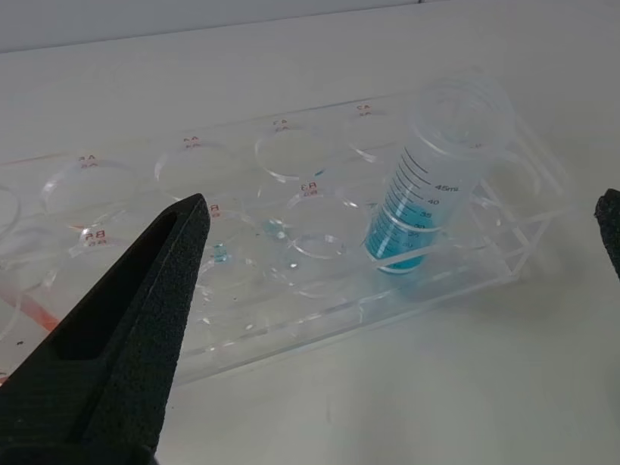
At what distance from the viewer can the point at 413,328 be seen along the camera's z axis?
0.235 meters

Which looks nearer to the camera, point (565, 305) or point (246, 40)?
point (565, 305)

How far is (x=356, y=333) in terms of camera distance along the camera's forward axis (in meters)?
0.234

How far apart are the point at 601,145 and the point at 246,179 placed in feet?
0.787

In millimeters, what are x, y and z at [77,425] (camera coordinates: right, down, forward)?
(-29, 25, 66)

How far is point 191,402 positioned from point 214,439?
1.9cm

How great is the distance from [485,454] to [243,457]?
0.331 ft

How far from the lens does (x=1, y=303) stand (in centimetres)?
23.6

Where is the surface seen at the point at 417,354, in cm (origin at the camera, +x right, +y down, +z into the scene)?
(5.1, 5.8, 22.7)

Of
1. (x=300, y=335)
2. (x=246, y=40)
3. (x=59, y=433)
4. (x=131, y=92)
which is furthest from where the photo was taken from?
(x=246, y=40)

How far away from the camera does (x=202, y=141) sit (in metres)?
0.304

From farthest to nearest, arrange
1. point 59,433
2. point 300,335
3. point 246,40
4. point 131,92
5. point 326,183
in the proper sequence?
point 246,40
point 131,92
point 326,183
point 300,335
point 59,433

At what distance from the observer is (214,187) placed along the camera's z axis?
0.281 meters

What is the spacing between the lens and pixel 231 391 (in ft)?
0.713

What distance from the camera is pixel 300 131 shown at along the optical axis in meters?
0.311

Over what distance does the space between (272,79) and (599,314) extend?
0.826ft

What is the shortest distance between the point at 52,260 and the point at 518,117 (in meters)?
0.296

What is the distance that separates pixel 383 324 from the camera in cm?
23.6

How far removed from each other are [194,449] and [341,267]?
0.104 m

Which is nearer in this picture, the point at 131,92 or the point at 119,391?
the point at 119,391

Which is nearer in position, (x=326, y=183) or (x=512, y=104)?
(x=326, y=183)

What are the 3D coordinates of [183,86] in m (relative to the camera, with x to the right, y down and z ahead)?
(-0.082, -0.097, 0.333)

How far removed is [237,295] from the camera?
23.8 cm
